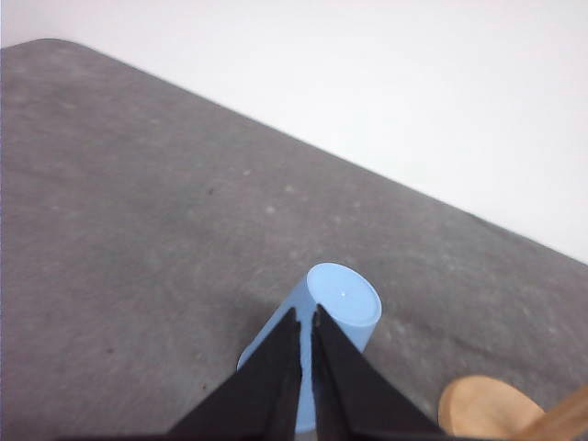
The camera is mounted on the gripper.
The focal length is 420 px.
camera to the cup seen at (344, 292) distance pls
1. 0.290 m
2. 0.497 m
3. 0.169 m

1

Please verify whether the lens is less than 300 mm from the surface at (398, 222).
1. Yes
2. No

2

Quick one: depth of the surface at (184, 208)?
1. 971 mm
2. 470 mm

2

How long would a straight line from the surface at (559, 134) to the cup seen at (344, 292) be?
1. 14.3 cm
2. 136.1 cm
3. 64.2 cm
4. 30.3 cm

3

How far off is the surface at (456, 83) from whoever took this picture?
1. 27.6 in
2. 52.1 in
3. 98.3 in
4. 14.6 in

1

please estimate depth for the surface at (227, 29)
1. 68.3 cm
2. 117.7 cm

1

